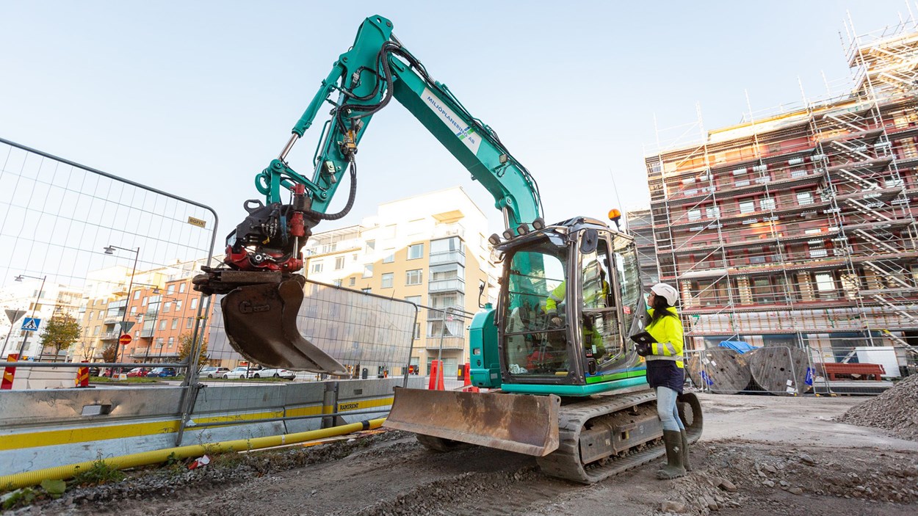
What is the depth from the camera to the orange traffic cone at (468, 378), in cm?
565.8
